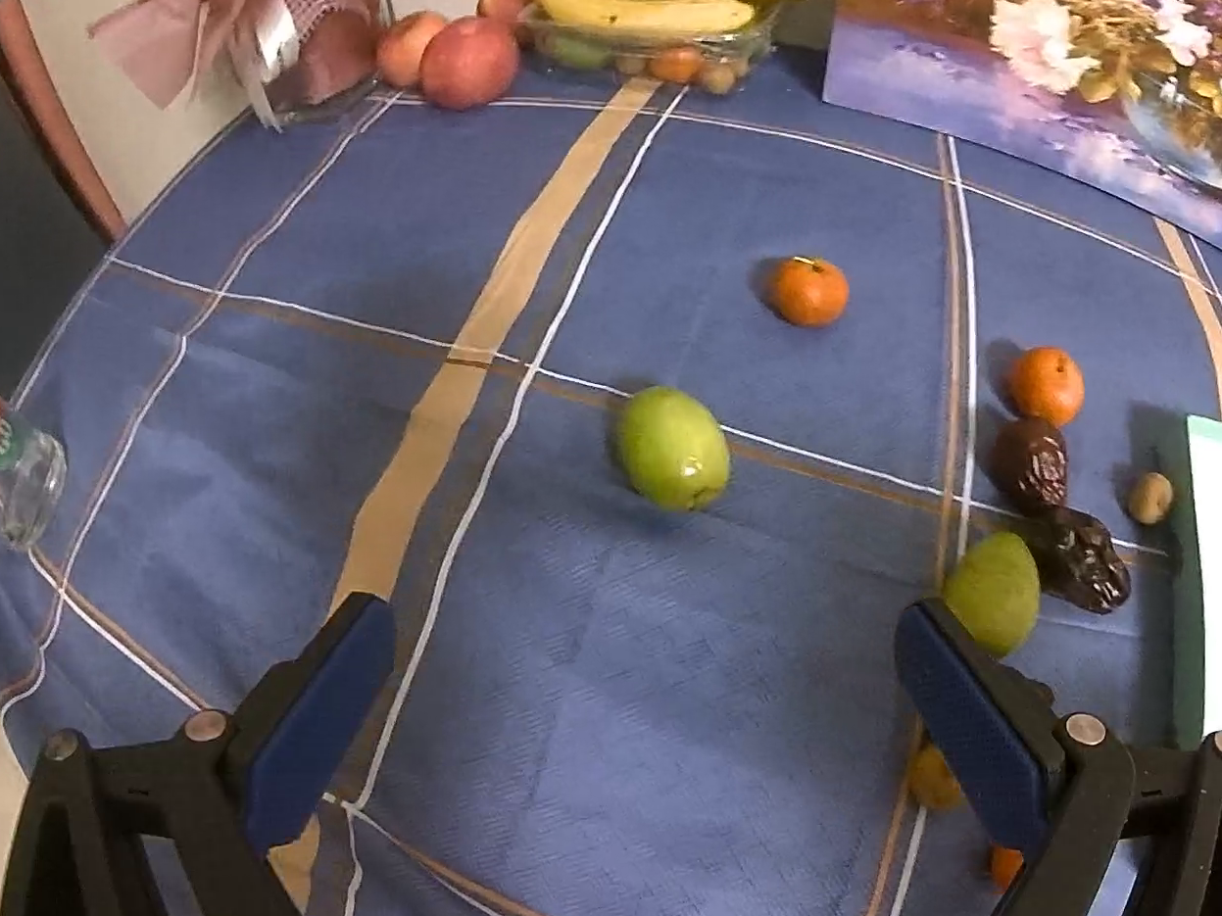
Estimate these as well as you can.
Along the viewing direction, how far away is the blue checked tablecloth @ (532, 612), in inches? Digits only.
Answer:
8.4
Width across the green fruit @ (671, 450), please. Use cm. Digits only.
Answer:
3.9
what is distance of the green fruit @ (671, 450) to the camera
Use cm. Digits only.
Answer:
21.2
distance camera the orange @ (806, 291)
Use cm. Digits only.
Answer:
26.0
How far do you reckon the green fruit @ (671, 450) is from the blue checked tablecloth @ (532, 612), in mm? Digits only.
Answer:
80
